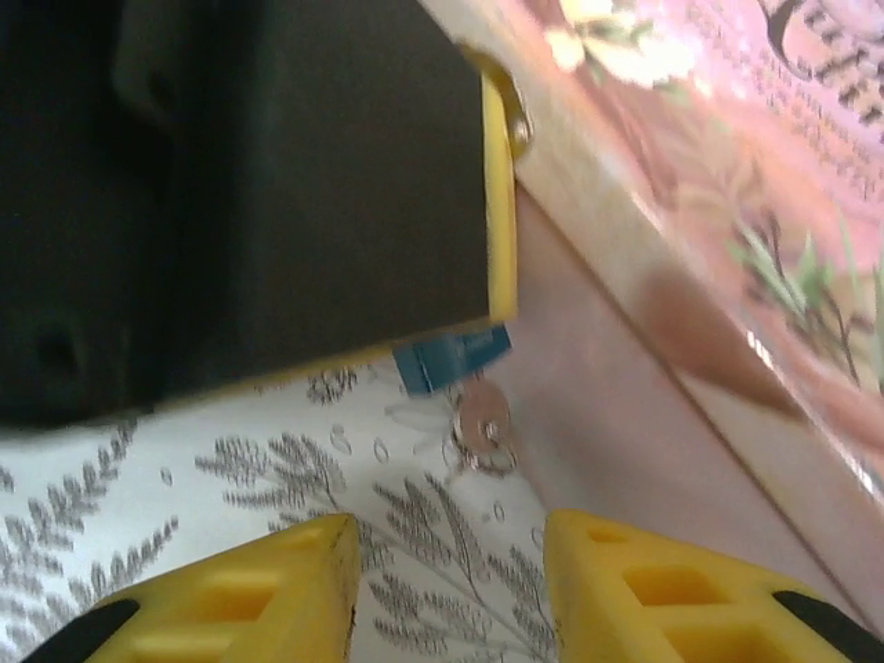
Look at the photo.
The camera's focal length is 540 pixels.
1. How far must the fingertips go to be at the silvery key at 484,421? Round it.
2 centimeters away.
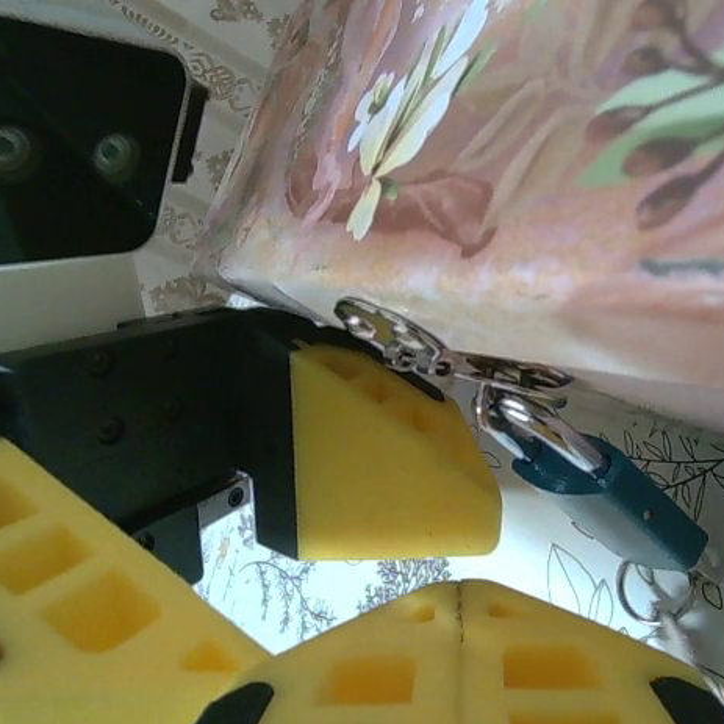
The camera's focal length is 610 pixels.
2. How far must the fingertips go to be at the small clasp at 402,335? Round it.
4 centimeters away.
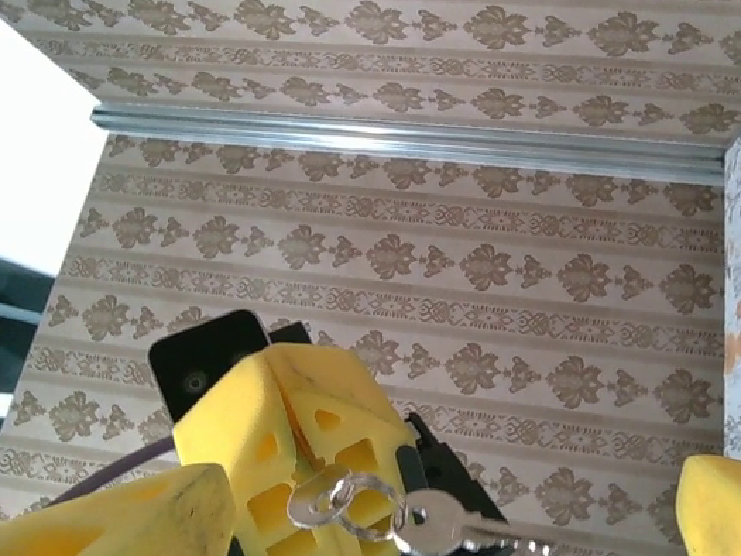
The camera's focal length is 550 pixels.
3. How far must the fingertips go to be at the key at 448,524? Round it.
5 centimeters away.
